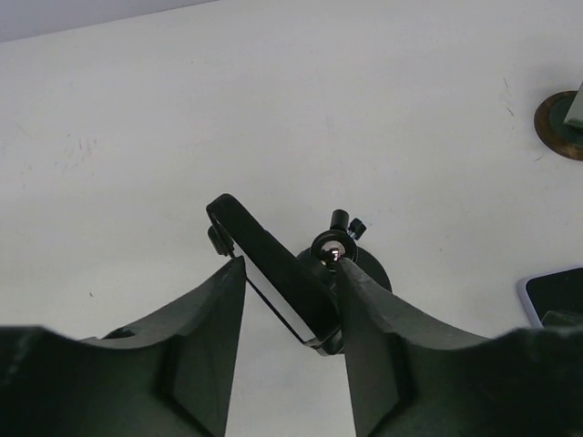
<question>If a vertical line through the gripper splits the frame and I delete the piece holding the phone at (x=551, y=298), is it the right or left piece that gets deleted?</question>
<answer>right</answer>
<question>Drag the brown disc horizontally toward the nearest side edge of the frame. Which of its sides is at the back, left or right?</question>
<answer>left</answer>
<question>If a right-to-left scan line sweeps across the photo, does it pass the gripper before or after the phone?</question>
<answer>after</answer>
